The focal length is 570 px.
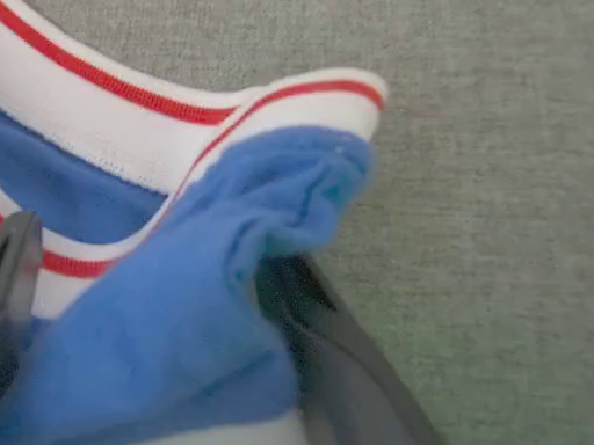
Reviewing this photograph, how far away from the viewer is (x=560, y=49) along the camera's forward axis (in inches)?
5.20

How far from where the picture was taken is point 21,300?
0.087 meters

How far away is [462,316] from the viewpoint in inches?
4.57

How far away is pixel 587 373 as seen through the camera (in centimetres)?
11.5

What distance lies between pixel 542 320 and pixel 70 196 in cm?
9.4

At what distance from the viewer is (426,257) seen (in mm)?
119

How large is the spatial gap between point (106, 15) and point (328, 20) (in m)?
0.053

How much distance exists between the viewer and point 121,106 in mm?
123

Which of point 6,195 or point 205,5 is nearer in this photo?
point 6,195

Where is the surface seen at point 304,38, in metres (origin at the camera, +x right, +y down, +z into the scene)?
(0.002, -0.041, 0.131)

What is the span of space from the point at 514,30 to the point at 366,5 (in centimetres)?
3.1

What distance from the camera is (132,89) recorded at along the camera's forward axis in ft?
0.410

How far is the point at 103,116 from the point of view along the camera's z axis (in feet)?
0.400

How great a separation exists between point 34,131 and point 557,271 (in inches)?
4.31

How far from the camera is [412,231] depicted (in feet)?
0.394

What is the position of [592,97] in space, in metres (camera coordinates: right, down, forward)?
(0.057, -0.025, 0.129)

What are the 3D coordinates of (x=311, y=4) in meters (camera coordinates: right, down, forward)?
(0.003, -0.050, 0.134)

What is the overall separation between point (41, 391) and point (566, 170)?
0.105 metres
